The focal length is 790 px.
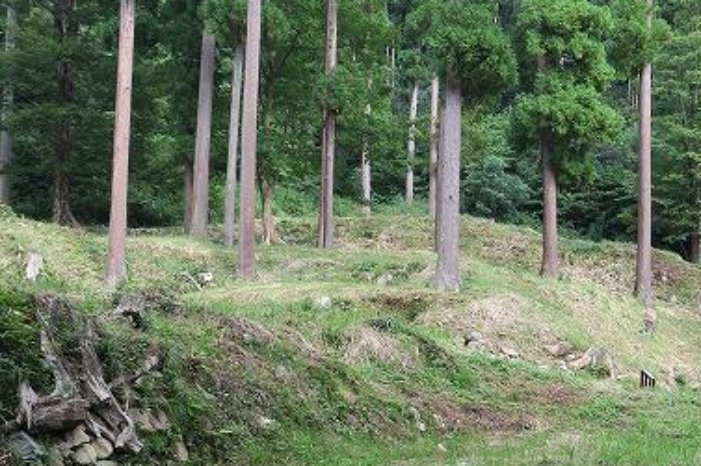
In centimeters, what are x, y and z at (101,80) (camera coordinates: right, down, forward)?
(-801, -484, 2527)

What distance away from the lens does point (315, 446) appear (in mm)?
8736

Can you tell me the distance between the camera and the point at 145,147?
86.1 ft

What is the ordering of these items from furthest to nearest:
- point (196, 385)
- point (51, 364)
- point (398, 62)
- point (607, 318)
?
point (398, 62) > point (607, 318) > point (196, 385) > point (51, 364)

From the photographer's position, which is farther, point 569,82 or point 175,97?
point 175,97

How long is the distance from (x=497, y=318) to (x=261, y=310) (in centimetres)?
523

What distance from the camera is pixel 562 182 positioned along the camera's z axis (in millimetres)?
20510

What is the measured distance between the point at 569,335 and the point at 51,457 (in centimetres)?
1213

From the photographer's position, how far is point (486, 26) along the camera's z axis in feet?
56.7

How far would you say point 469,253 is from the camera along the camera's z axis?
2644 cm

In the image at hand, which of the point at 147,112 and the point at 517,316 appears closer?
the point at 517,316

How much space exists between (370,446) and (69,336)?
395cm

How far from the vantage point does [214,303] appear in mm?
13145

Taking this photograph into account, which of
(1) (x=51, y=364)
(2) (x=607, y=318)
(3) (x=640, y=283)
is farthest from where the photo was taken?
(3) (x=640, y=283)

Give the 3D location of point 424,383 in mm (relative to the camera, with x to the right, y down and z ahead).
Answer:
(1139, 2344, 12083)

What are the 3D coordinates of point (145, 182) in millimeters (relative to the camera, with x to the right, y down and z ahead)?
(-7447, -1783, 28404)

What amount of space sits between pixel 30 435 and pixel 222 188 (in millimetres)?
22374

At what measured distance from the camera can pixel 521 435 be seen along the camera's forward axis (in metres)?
10.2

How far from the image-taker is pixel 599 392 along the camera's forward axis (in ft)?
43.7

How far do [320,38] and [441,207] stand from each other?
26.7 ft

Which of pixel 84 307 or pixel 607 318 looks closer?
pixel 84 307

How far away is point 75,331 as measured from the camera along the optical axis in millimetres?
6977

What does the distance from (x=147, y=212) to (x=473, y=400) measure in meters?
20.4
